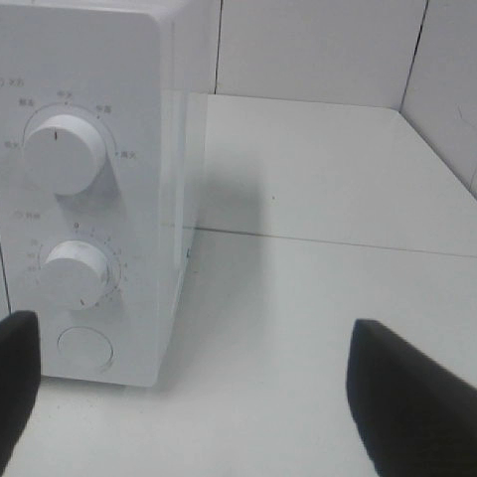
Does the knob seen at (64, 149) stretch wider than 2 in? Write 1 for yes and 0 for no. 0
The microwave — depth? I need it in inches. Approx. 9.8 in
